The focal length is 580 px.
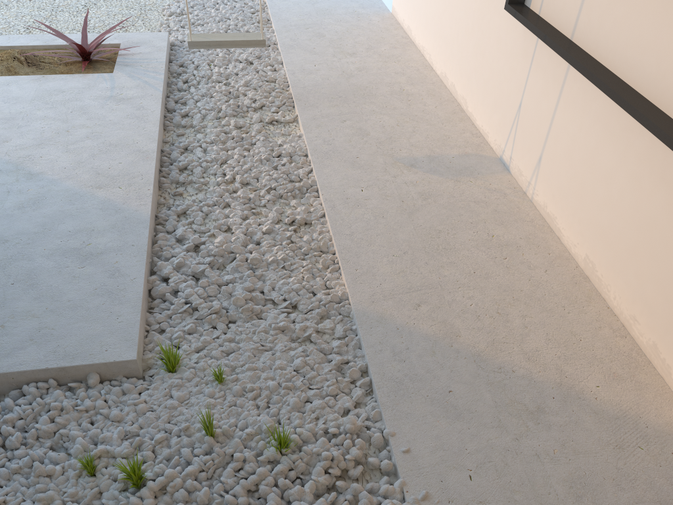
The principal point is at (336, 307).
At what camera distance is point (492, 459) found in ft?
6.19

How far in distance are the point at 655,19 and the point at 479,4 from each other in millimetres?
1624

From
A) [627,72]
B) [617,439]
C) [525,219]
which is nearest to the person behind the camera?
[617,439]

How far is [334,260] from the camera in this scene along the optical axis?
8.70 ft

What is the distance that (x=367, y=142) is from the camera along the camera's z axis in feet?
11.2

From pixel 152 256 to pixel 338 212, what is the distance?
910mm

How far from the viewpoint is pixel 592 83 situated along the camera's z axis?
243 cm

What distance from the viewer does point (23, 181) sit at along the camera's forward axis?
9.40ft

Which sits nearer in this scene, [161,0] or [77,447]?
[77,447]

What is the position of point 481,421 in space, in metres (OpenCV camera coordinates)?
(0.50, 0.39, 2.00)

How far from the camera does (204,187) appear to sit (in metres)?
3.09

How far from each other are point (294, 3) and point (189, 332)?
4132 mm

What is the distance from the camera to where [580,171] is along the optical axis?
2573mm

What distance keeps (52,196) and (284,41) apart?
101 inches

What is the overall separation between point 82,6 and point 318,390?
4.80m

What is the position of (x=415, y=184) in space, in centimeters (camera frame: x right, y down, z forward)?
(42, -66, 309)

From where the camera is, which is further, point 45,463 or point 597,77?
point 597,77

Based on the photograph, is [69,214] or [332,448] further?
[69,214]

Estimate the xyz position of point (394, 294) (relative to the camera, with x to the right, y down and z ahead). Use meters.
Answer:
(0.25, -0.05, 2.45)

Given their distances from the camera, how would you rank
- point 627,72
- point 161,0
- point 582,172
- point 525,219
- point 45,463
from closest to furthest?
point 45,463
point 627,72
point 582,172
point 525,219
point 161,0

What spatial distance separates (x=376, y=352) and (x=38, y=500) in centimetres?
121

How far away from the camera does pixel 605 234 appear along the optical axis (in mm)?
2431

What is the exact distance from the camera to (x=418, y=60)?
4375 millimetres
